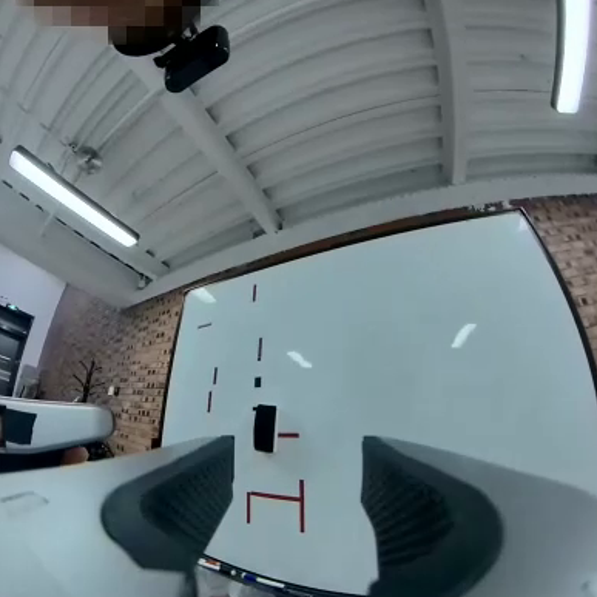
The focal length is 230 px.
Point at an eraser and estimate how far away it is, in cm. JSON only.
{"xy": [264, 428], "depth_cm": 52.0}
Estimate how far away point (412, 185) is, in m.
1.66
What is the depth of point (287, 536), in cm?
41.2
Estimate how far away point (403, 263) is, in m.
0.56
